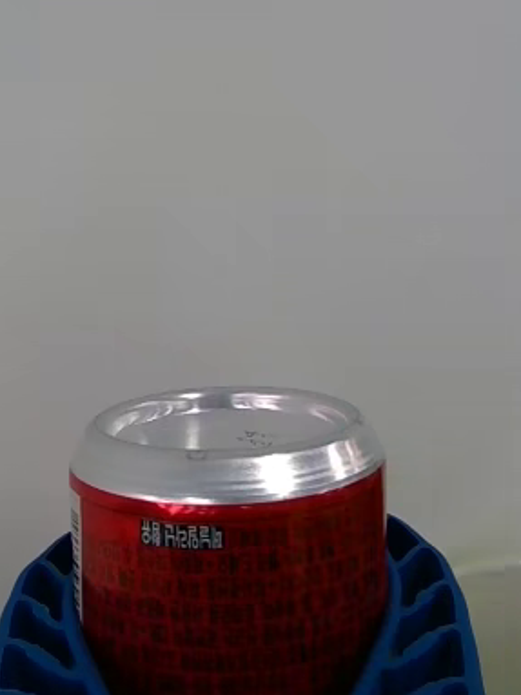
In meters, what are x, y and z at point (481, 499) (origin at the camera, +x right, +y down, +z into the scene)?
(0.113, 0.078, 0.370)

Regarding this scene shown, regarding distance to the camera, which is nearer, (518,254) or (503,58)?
(503,58)

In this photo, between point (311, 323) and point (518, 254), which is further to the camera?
point (518, 254)

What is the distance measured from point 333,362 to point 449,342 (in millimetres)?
60

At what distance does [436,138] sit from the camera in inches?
11.02

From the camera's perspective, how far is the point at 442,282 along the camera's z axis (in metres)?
0.300

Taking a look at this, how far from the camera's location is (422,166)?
281mm

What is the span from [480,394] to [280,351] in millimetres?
116

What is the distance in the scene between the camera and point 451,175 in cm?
28.6

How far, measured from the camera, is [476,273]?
308mm

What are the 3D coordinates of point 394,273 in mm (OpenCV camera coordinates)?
(54, -30, 289)

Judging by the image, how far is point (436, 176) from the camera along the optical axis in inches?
11.20

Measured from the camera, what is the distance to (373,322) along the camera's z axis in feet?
0.952

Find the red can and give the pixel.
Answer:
[231, 587]

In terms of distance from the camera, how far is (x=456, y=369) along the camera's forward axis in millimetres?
322

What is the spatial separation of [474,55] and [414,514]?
0.674 ft

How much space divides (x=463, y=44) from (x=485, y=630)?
28.6 cm
